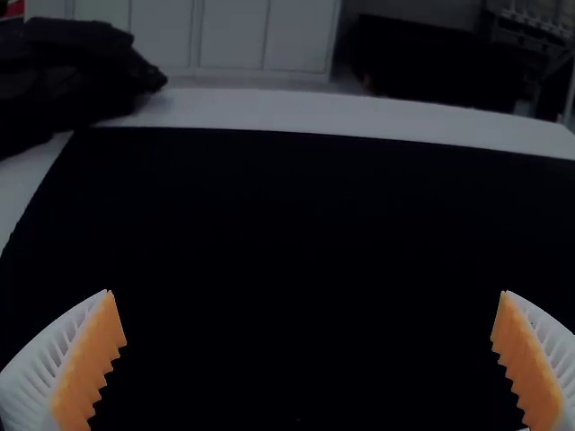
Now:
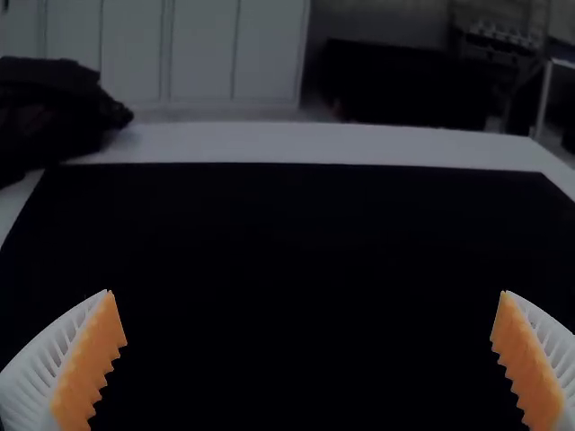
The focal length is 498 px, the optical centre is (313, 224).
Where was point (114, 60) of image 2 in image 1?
[144, 26]
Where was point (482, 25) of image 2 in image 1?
[514, 10]
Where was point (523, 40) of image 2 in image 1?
[554, 28]
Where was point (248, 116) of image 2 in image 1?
[278, 86]
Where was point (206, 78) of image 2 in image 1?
[236, 47]
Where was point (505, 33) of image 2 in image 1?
[536, 20]
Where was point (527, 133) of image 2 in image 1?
[555, 119]
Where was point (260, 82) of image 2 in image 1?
[292, 53]
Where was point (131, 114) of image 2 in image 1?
[165, 78]
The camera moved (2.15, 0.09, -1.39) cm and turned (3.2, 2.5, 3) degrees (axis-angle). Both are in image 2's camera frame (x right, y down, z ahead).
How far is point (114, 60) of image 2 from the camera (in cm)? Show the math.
Same point in image 1: (144, 26)
Lens distortion: too large to triangulate
Depth by eye ≈ 316.9 cm
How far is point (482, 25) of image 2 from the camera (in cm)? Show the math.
Same point in image 1: (514, 10)
Lens distortion: too large to triangulate
Depth by eye ≈ 376.8 cm
